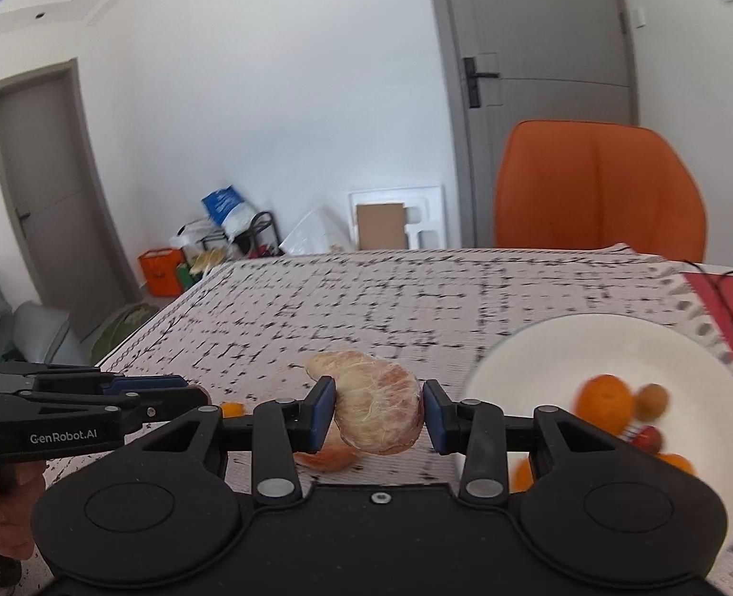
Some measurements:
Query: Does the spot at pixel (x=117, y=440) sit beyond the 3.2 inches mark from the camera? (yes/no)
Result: Yes.
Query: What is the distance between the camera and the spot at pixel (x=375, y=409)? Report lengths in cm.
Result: 12.4 centimeters, roughly.
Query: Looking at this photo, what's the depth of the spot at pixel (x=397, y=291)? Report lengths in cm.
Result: It's about 38.5 centimeters away.
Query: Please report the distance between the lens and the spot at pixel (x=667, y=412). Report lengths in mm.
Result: 167 millimeters from the camera.
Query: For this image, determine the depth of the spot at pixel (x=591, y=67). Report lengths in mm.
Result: 1057 millimeters, roughly.
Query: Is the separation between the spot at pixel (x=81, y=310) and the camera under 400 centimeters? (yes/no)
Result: Yes.
